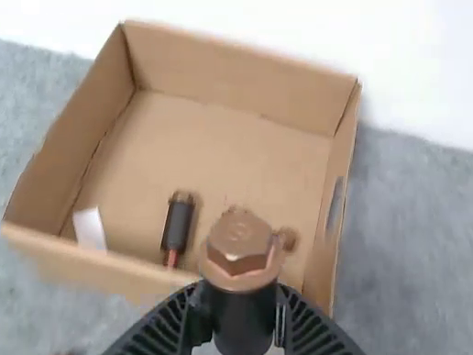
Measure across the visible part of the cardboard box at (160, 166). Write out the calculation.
Real span ≈ 19.9 cm
Edge pixels: (45, 139), (342, 209)
Span in pixels = √((342 − 45)² + (209 − 139)²) = 305 px
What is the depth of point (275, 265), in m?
0.108
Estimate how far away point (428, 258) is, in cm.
33.1
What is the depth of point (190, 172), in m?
0.339
